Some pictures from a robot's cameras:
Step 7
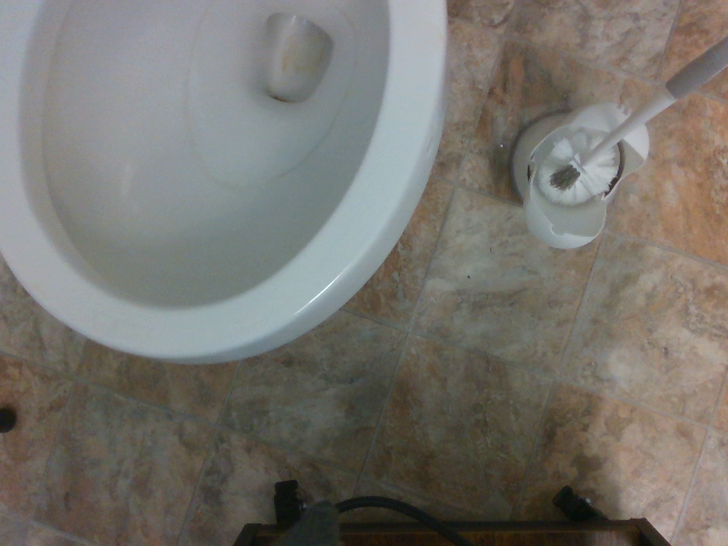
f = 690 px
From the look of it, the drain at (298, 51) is 31.0 inches from the camera.
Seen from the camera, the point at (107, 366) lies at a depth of 35.1 inches.
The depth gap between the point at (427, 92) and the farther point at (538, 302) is 14.2 inches.
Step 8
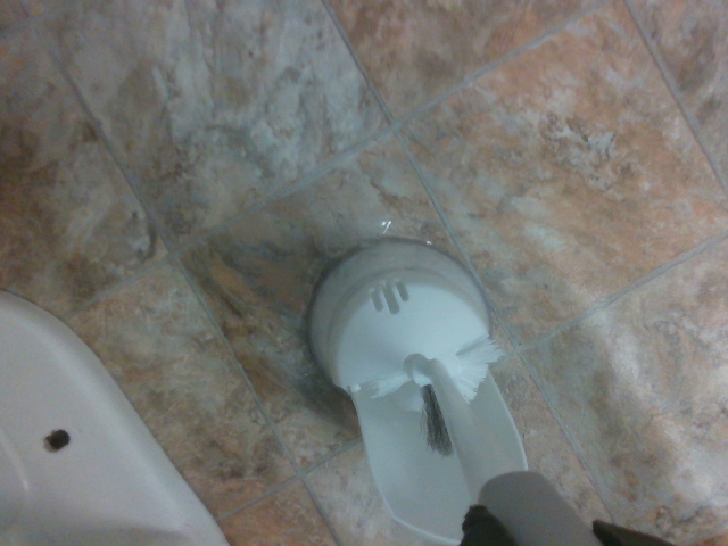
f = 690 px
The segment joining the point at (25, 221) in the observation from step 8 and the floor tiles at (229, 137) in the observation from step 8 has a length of 6.6 inches.
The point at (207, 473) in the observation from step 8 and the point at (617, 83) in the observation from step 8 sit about 16.9 inches from each other.
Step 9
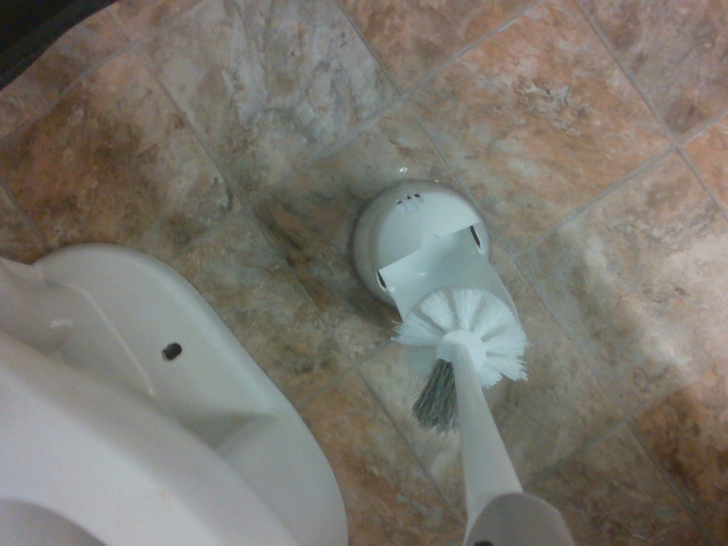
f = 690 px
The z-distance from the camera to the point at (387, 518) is 27.7 inches.
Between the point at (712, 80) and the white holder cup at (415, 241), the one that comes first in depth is the white holder cup at (415, 241).
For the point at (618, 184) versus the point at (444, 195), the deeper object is the point at (618, 184).
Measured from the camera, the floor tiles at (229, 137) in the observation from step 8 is 20.7 inches away.
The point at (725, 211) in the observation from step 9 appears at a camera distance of 27.1 inches.
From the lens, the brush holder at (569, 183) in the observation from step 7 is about 30.0 inches away.
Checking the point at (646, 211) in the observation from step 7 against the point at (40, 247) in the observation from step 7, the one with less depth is the point at (40, 247) in the observation from step 7.
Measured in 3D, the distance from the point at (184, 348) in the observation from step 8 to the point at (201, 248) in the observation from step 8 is 3.1 inches.
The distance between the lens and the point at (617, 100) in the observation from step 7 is 34.3 inches.
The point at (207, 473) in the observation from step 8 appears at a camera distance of 21.0 inches.
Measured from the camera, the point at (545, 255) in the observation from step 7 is 34.3 inches away.
